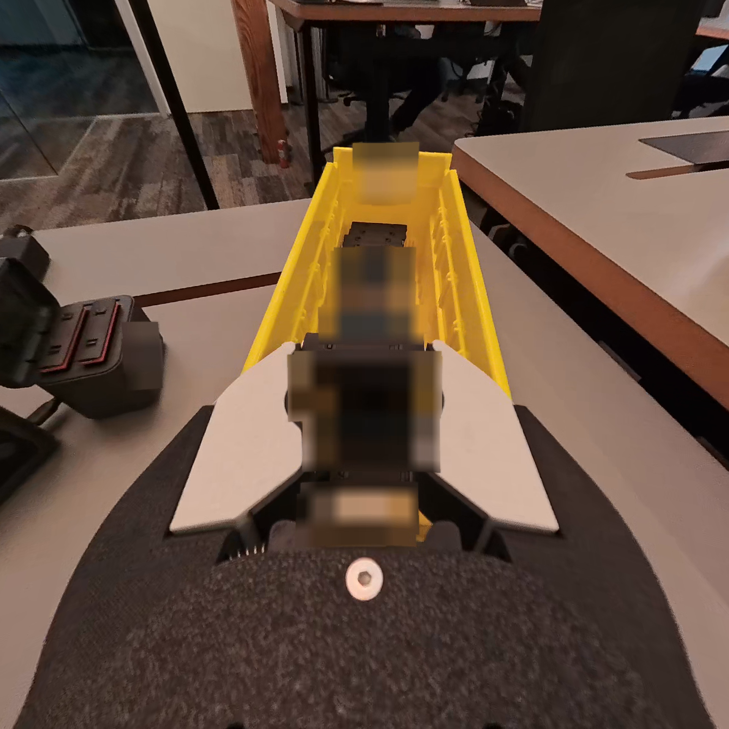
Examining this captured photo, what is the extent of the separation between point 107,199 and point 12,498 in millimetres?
2402

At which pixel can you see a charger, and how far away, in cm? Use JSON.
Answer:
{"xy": [102, 355], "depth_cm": 18.8}

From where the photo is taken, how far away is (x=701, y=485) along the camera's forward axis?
20.0 centimetres

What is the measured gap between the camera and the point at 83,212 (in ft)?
5.759

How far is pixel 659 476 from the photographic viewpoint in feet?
0.668

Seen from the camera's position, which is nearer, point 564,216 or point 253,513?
point 253,513

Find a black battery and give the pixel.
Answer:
[374,410]

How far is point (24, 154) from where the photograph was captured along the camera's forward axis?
2.234 metres

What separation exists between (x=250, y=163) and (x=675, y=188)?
2.577 metres

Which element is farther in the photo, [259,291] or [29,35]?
[29,35]

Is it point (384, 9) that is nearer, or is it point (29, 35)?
point (384, 9)

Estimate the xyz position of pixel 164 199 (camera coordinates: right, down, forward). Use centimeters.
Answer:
(-123.2, -102.1, 188.8)

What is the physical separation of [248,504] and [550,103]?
1030 mm

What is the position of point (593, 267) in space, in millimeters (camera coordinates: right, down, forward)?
(202, -86, 270)

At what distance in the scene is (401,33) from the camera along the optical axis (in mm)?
1224

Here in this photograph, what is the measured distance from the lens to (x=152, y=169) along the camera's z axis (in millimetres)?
2138

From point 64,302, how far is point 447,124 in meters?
3.652

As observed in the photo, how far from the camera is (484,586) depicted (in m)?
0.049

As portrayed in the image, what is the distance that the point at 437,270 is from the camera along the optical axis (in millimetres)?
248

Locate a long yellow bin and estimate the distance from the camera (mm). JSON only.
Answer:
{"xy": [469, 284], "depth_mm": 171}
